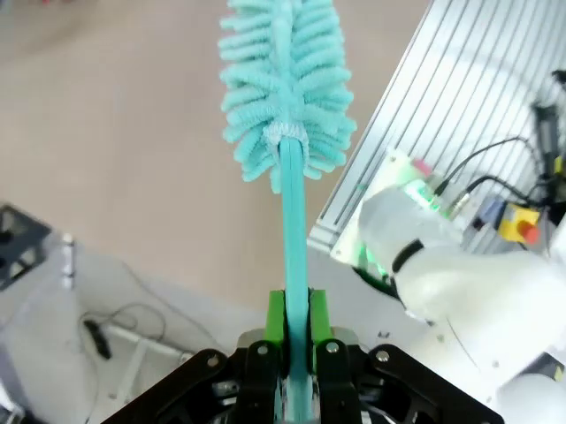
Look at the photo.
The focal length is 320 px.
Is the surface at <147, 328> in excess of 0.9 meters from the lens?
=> Yes.
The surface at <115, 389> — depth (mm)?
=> Approximately 2021 millimeters.
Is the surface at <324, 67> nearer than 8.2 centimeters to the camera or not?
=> No.
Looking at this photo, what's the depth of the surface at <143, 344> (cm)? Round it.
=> 169 centimeters from the camera.
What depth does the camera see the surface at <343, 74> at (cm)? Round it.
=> It's 13 centimeters away.
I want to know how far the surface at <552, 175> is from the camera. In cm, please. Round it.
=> 53 centimeters or so.
